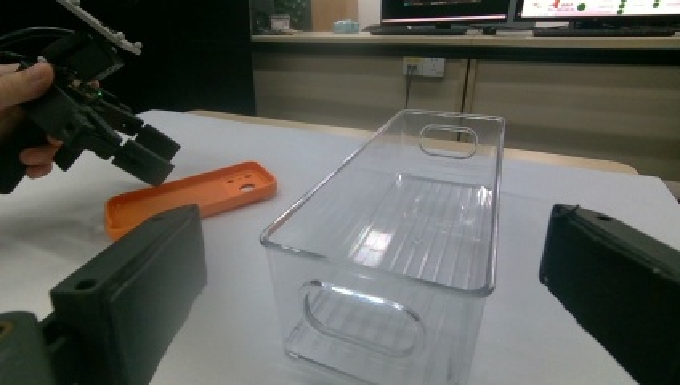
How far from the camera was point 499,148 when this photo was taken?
256 millimetres

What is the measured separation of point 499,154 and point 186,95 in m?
1.535

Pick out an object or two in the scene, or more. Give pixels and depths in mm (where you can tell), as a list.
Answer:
- case (193, 196): 356 mm
- clear plastic bin (449, 321)

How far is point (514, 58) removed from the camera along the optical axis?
1.006 meters

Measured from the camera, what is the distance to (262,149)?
18.80 inches

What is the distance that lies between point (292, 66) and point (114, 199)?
153.6cm

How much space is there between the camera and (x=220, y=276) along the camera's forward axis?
24.7cm

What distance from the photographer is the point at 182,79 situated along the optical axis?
1.501m

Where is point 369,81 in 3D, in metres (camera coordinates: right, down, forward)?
(0.138, -0.507, 1.596)

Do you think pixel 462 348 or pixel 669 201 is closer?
pixel 462 348

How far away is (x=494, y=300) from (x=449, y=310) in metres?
0.109

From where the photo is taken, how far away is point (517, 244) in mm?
271

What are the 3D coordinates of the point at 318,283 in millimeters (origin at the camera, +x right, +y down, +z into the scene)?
(-9, 39, 151)

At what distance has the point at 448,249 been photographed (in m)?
0.268

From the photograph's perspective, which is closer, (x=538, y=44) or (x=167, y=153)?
(x=167, y=153)

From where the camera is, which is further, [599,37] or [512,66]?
[512,66]

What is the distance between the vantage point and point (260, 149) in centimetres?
47.8

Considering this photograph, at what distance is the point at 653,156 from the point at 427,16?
1.140 m
